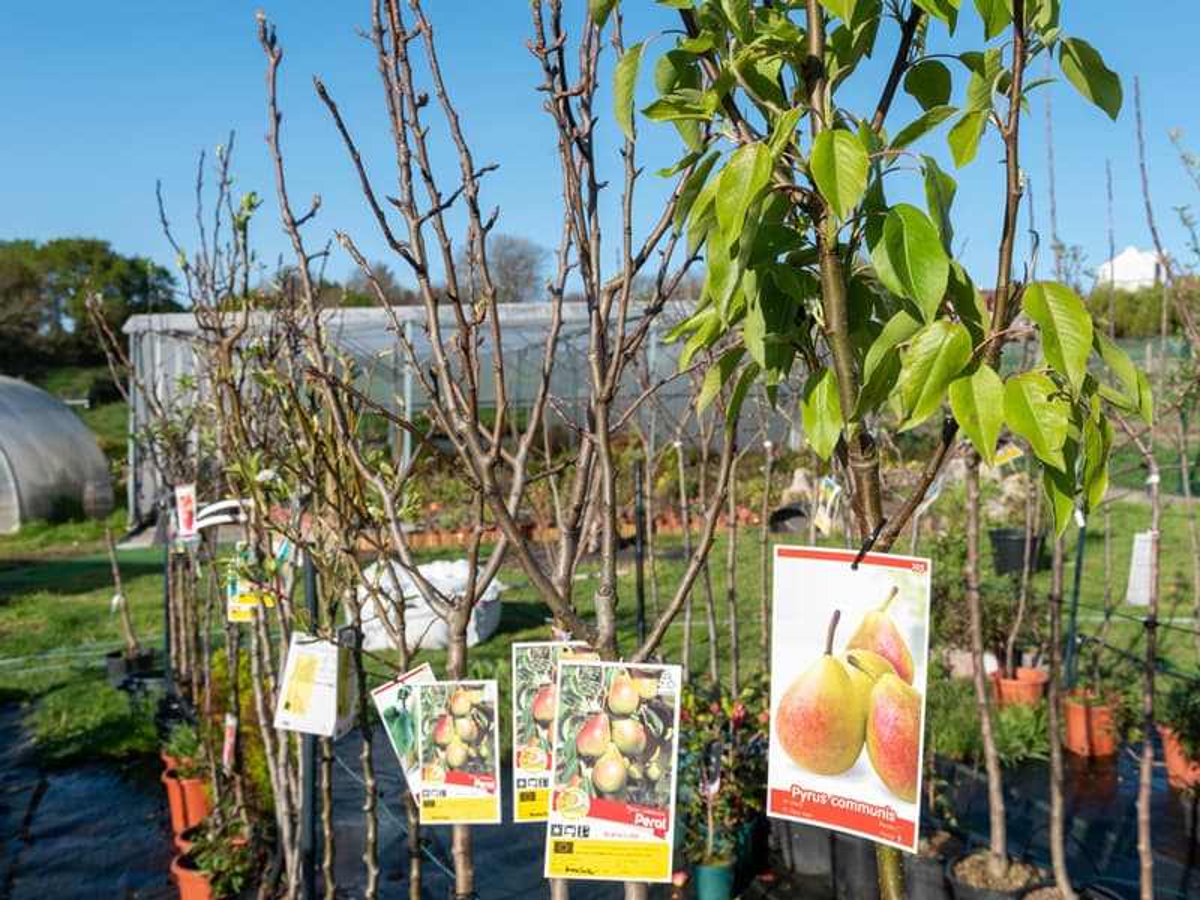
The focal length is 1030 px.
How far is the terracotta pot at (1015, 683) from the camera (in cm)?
538.3
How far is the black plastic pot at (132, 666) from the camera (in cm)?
616.8
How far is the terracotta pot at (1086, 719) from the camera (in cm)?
493.0
